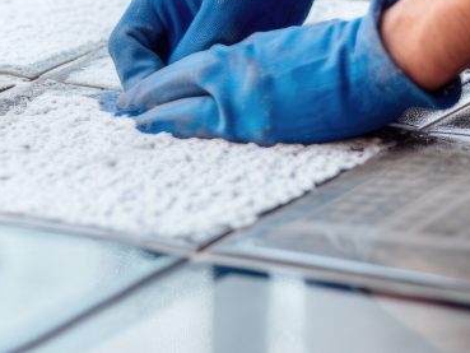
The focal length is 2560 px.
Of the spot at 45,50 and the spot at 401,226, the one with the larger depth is the spot at 45,50.
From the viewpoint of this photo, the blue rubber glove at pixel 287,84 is 1.6 m away.
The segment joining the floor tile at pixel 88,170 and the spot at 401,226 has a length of 0.2 m.
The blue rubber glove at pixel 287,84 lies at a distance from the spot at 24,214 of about 0.2 m.
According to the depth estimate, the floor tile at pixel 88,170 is 1.6 m from the camera.
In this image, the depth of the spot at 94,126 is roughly 1.7 m.
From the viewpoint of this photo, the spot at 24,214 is 1.5 m away.
